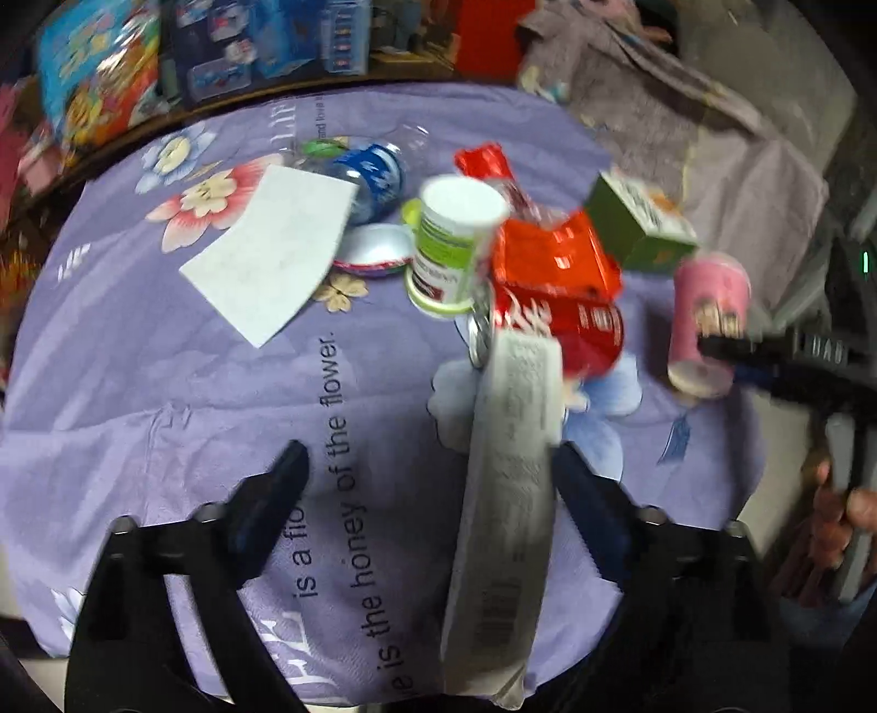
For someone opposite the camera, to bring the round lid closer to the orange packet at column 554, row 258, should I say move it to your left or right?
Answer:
left
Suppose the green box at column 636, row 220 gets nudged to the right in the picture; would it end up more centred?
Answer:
no
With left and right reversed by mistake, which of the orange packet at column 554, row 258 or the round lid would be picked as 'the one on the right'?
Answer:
the round lid
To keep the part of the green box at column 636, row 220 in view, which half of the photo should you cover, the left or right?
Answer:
left
